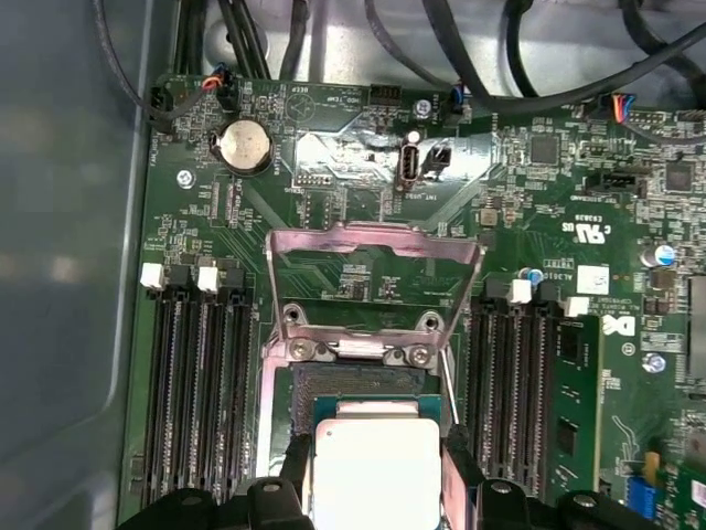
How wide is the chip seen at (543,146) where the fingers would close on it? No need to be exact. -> Around 12 mm.
